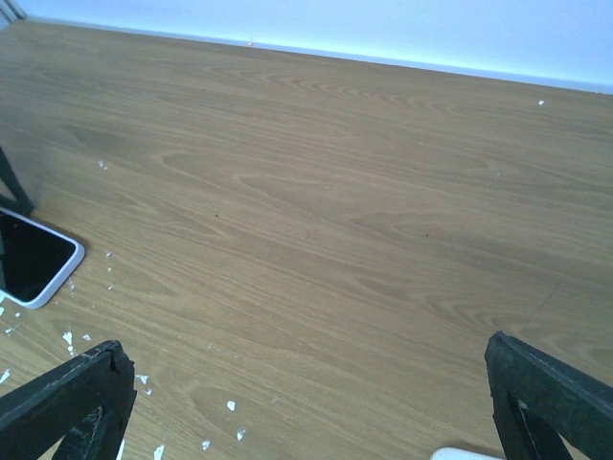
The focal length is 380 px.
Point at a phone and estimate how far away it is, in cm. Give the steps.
Position in the image: (39, 258)
Edge pixels: (12, 299), (44, 226)
Size in pixels = sqrt((44 - 12)^2 + (299 - 226)^2) = 80 px
Actual size ≈ 8.1 cm
Distance = focal length * actual size / size in pixels = 380 * 8.1 / 80 = 38.5 cm
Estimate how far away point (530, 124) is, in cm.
39.3
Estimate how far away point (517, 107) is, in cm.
40.7
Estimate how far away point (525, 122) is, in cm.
39.5
